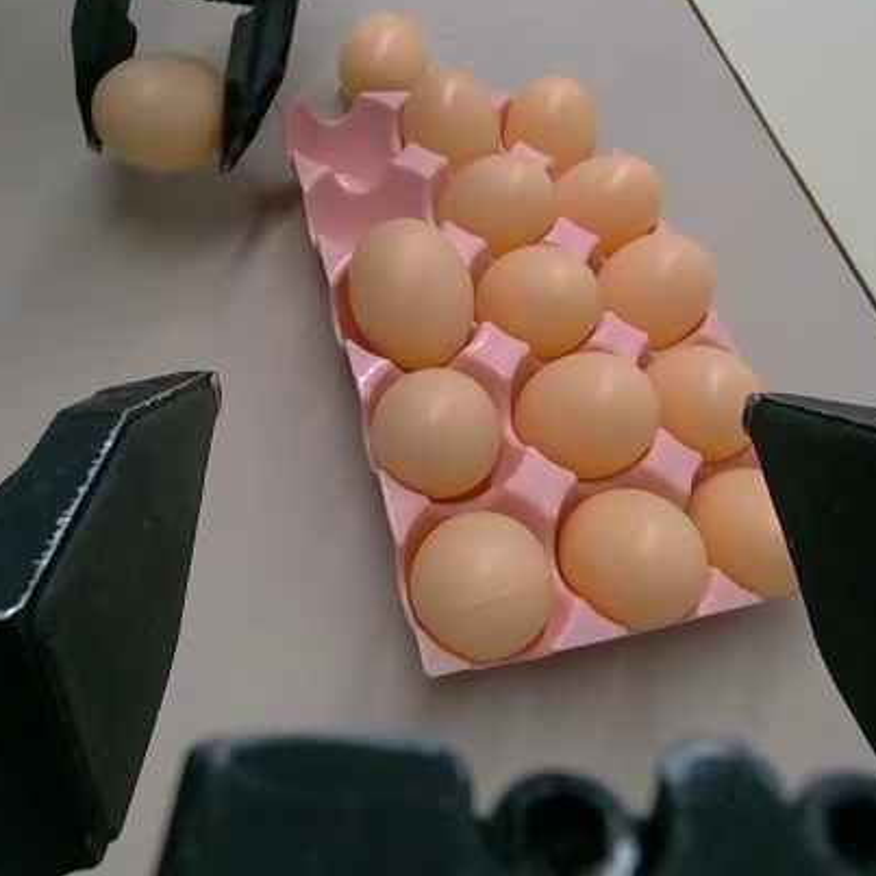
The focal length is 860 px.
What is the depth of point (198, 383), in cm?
9.2
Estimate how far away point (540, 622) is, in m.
0.223
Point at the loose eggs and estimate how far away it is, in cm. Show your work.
Pixel: (537, 296)
Edge pixels: (492, 264), (591, 330)
Span in the image = sqrt((591 - 492)^2 + (330 - 264)^2) = 119 px
True span: about 4.0 cm
Depth = focal length * true span / span in the image = 860 * 4.0 / 119 = 28.9 cm
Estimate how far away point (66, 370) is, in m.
0.277
